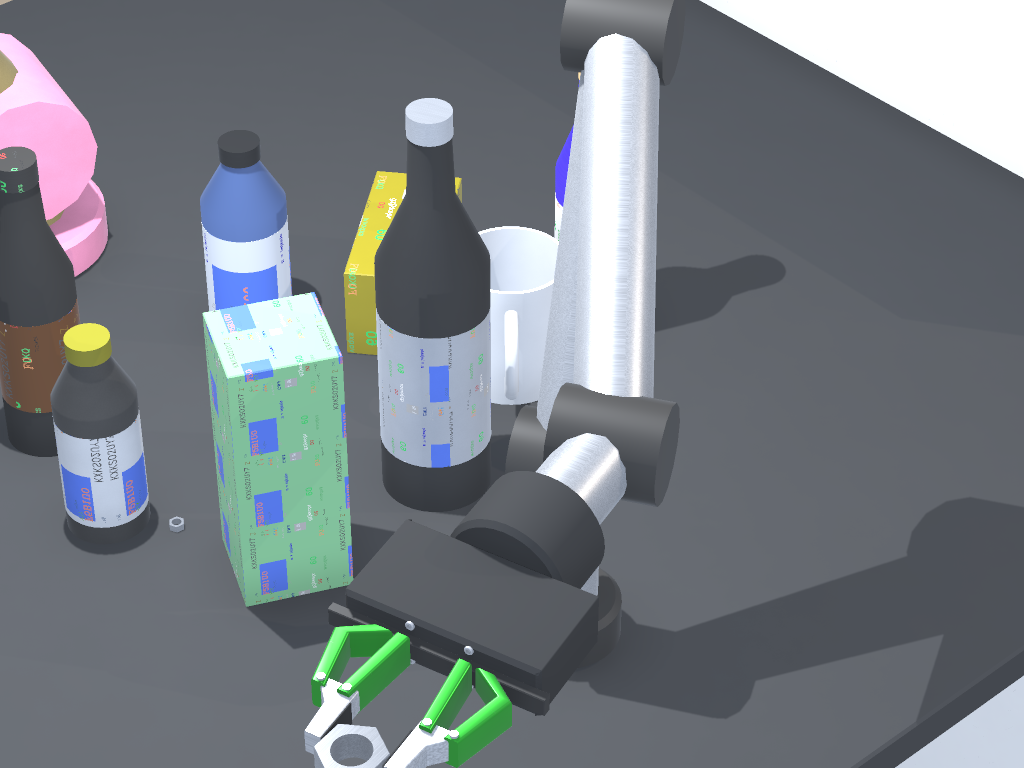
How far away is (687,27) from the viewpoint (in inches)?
92.15

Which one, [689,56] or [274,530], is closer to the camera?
[274,530]

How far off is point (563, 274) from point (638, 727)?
0.961 feet

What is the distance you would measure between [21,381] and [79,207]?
0.843 ft

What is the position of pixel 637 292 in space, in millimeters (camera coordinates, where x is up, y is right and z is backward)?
(51, 69, -1483)

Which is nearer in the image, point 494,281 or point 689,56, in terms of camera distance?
point 494,281

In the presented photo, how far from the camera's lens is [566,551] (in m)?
1.366

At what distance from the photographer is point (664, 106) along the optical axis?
224.1cm

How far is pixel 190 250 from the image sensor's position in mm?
2080

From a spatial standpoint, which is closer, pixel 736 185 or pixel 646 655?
pixel 646 655

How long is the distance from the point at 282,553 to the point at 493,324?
0.249m

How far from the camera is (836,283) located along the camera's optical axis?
2.047 metres

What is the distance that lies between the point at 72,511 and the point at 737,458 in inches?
18.19

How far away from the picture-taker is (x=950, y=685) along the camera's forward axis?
1.710 meters

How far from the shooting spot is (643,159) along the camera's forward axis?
5.008 ft

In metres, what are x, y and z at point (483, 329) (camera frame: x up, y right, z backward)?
(0.036, -0.019, -1.767)

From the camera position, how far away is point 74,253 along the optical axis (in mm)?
2035
